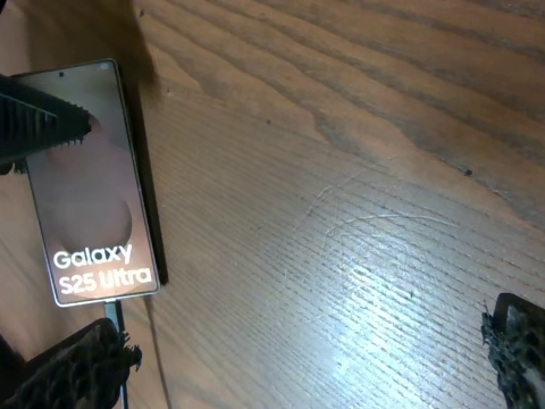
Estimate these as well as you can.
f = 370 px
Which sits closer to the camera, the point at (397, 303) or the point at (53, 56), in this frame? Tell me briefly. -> The point at (397, 303), by the look of it.
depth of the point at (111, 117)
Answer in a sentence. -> I'd say 25.4 cm.
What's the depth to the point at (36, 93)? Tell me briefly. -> 20.7 cm, roughly.
